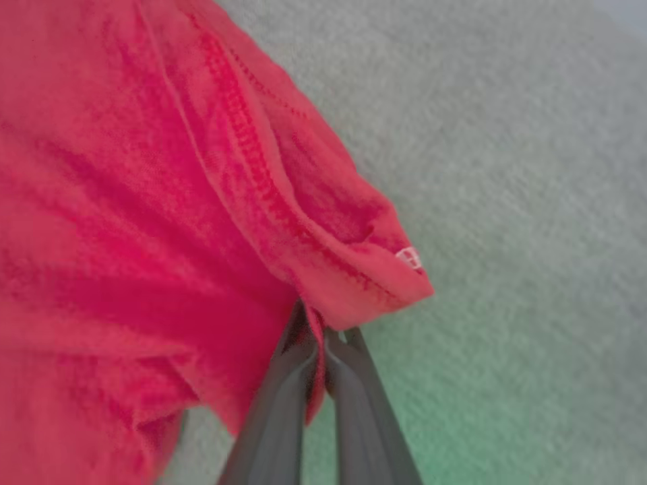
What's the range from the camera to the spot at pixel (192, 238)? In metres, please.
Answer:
0.118 m
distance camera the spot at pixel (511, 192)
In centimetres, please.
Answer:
12.3 cm
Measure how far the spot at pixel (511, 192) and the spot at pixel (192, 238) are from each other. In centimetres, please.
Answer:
11.7 cm
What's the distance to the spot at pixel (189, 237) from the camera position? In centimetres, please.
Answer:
11.8 cm
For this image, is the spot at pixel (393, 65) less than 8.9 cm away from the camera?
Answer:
no
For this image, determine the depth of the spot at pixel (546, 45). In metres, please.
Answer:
0.130 m
